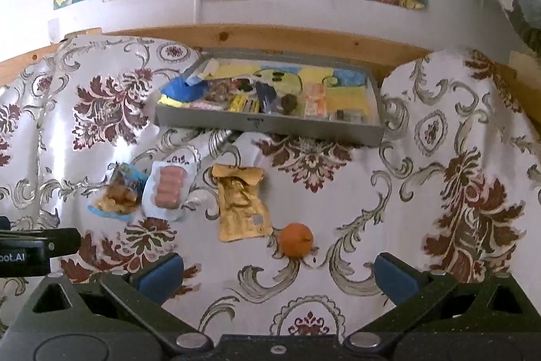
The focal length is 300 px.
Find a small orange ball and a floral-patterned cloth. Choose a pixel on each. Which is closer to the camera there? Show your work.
Small orange ball: at (296, 237), depth ≈ 30.2 cm
Floral-patterned cloth: at (461, 190), depth ≈ 26.2 cm
Depths: 26.2 < 30.2
Answer: floral-patterned cloth
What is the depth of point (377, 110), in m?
0.455
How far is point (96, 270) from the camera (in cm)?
26.5
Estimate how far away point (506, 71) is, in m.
0.484
